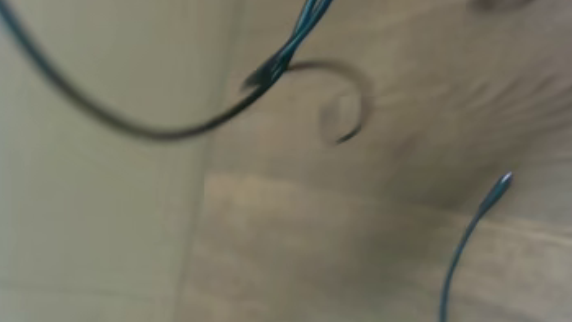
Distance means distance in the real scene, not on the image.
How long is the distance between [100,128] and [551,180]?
0.631 m

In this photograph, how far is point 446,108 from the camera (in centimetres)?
52.7

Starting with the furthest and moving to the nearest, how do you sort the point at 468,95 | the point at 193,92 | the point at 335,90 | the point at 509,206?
1. the point at 193,92
2. the point at 335,90
3. the point at 468,95
4. the point at 509,206

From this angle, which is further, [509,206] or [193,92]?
[193,92]

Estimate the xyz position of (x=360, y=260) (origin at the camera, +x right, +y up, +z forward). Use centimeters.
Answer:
(7.9, -10.8, 57.4)

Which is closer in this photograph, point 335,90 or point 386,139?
point 386,139

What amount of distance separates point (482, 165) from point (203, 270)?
50.5 cm

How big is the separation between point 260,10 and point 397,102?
0.382 meters

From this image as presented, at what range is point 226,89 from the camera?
91.5cm

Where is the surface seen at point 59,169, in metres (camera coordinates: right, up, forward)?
(-0.340, -0.012, 0.775)

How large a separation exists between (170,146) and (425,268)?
514 mm

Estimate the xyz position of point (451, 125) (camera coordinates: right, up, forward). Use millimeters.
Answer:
(158, 34, 519)

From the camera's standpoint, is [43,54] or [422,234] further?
[43,54]

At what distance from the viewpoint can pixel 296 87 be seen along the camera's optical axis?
74.4 centimetres

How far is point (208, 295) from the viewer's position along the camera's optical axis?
0.812m

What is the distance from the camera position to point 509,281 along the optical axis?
438 millimetres

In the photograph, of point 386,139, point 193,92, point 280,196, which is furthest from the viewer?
point 193,92

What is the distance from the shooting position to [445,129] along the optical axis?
0.523 metres

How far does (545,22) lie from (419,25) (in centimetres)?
14.2

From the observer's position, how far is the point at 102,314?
81.9 cm

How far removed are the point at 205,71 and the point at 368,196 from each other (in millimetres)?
445

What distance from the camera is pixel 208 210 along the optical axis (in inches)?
34.32

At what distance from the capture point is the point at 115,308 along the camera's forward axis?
0.832 metres
